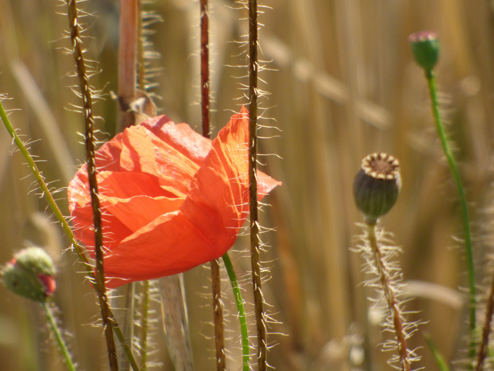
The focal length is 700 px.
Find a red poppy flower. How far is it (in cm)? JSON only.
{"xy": [166, 197], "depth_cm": 16.4}
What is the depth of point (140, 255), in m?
0.162
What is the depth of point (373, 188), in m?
0.200
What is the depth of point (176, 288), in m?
0.212
